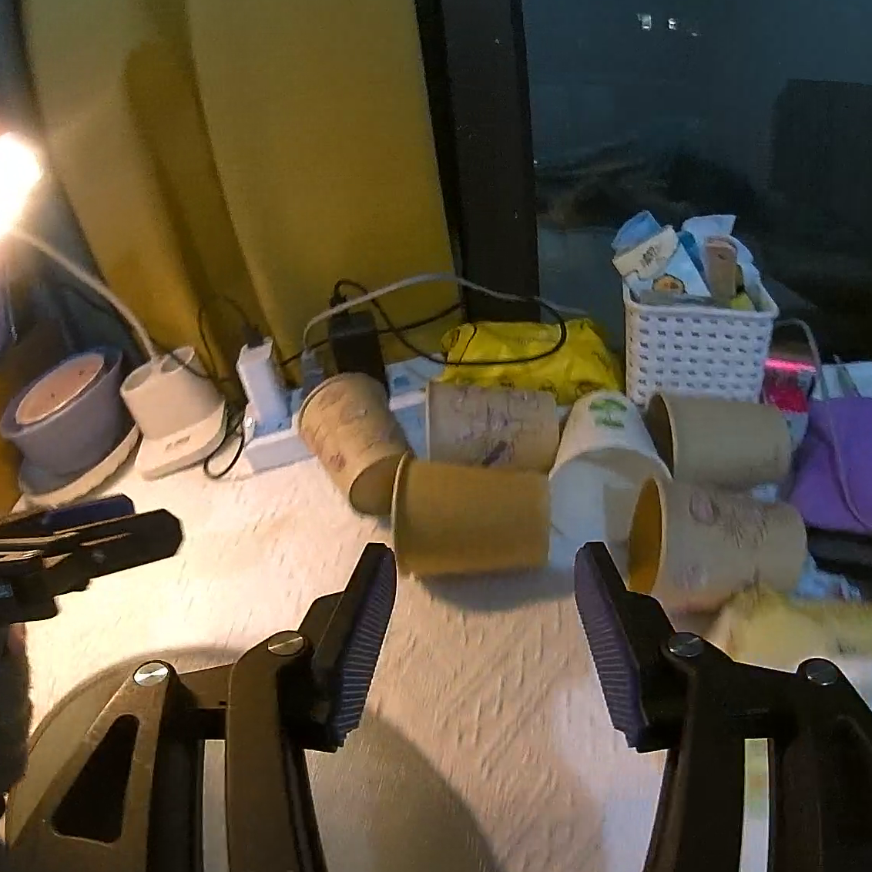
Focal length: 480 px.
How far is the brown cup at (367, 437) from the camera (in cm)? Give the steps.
Actual size ≈ 5.7 cm
Edge pixels: (325, 470), (394, 418)
Size in the image = √((394 - 325)² + (470 - 418)²) = 86 px
Distance from the camera = focal length × actual size / size in the image = 480 × 5.7 / 86 = 31.8 cm
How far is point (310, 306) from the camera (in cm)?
36.8
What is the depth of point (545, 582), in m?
0.256
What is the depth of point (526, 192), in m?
0.361
